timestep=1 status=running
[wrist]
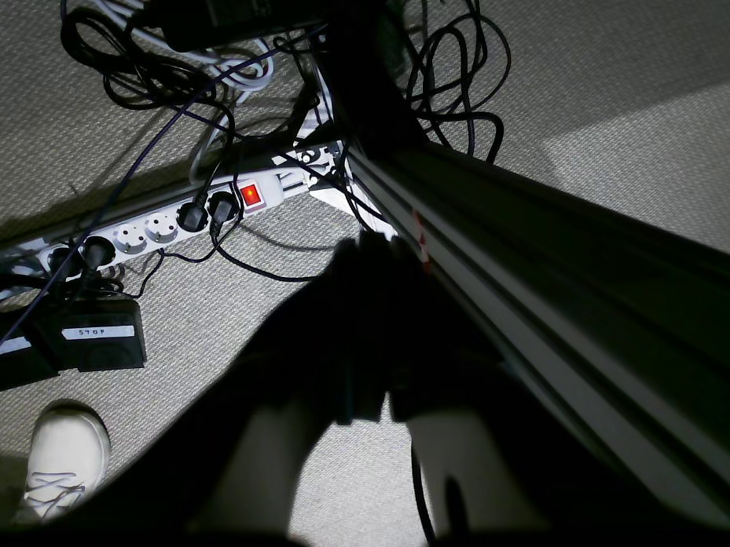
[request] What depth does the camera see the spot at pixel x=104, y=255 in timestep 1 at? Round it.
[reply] 65 centimetres from the camera.
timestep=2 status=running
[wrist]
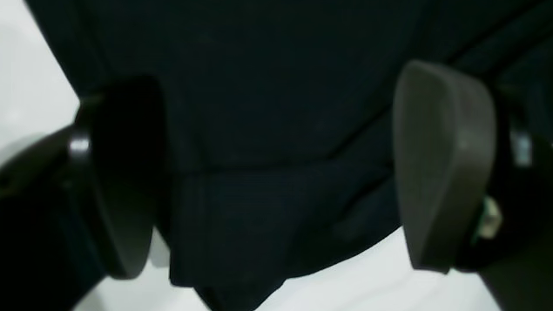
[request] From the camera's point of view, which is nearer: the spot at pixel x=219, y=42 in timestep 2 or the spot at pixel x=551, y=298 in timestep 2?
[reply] The spot at pixel x=551, y=298 in timestep 2 is the nearer one.
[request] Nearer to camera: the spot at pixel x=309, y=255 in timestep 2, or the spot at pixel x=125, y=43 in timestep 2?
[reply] I'd say the spot at pixel x=125, y=43 in timestep 2.
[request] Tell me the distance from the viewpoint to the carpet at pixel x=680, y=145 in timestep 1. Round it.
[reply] 92 centimetres or so.
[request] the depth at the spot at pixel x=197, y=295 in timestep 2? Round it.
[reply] Depth: 30 centimetres.
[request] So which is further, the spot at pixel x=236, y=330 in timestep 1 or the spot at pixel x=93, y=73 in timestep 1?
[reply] The spot at pixel x=236, y=330 in timestep 1 is more distant.
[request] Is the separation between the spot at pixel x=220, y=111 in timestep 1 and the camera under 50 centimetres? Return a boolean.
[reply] False
